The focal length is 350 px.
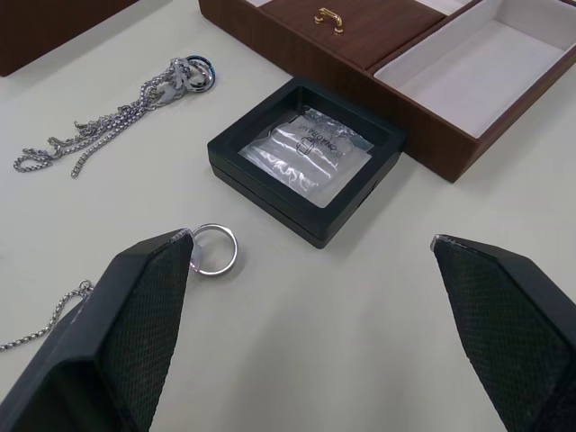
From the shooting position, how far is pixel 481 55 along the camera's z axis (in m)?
0.218

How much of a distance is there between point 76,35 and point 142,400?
25.5 cm

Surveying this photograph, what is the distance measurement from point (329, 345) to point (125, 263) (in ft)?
0.283

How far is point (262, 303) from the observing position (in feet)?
0.460

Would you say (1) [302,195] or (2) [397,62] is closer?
(1) [302,195]

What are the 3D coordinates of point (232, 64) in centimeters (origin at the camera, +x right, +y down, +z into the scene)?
(-3.4, -9.5, 22.0)

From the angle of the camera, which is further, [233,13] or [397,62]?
[233,13]

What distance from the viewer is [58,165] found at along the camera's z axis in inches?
6.91

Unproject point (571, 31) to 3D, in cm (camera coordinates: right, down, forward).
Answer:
(17.4, -11.2, 21.2)

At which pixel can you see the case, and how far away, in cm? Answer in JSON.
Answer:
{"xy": [304, 157], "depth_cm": 16.9}

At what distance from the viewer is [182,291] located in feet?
0.306

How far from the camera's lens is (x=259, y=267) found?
149 millimetres

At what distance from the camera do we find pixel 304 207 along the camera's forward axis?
0.476 ft

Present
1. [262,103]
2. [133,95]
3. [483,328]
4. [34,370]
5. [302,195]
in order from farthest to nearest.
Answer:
[133,95]
[262,103]
[302,195]
[483,328]
[34,370]

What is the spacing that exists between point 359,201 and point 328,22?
0.368ft

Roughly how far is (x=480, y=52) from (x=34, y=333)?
278 millimetres

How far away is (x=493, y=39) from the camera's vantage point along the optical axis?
0.227m

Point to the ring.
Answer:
[214, 248]

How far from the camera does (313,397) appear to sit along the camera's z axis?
122 millimetres
